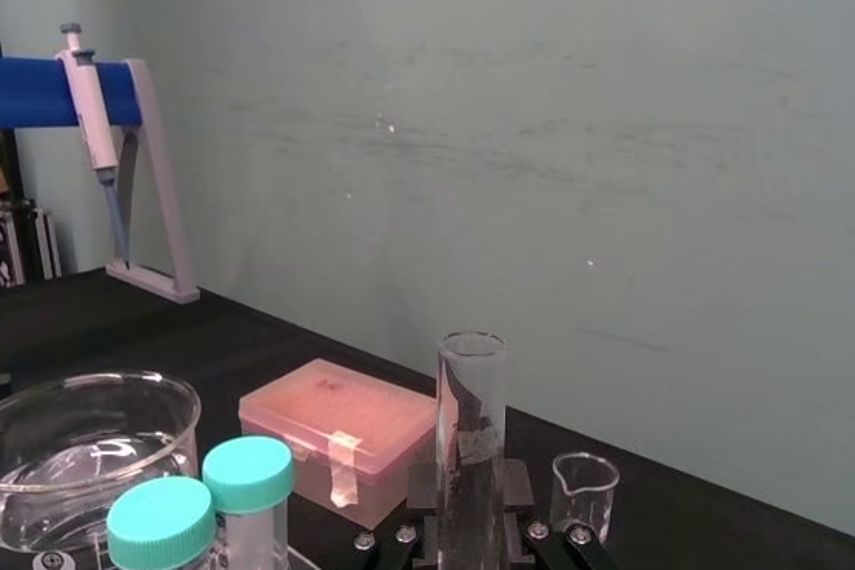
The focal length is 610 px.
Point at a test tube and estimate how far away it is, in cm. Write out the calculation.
Pixel: (164, 519)
Endpoints: (110, 553), (210, 551)
Size in pixels = √((210 - 110)² + (553 - 551)²) = 100 px
Physical size ≈ 3.2 cm
Depth = focal length · physical size / size in pixels = 610 · 3.2 / 100 = 19.5 cm
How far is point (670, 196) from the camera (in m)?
0.69
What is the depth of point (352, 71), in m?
0.91
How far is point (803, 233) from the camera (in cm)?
61.7
